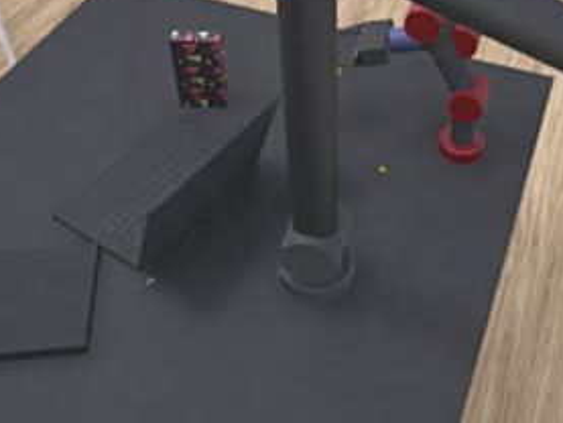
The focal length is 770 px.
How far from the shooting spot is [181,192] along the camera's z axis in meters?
1.212

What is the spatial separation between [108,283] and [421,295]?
0.522 m

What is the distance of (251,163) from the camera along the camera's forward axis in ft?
4.823

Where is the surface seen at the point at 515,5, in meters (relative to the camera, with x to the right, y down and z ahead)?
(0.256, -0.226, 0.817)

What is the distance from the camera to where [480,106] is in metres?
1.352

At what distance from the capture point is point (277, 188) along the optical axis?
144.9 cm

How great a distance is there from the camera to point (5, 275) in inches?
51.68

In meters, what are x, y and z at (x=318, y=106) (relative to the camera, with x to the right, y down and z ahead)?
(0.048, -0.136, 0.991)

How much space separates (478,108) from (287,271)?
45.6 centimetres

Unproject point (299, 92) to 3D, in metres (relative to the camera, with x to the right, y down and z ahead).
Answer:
(0.024, -0.152, 0.974)

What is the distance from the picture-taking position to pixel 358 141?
1.522 metres

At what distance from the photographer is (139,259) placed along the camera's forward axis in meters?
1.296

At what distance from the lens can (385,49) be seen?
1.337 meters

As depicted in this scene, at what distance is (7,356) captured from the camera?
1.226 meters

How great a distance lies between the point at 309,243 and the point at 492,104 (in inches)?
24.52
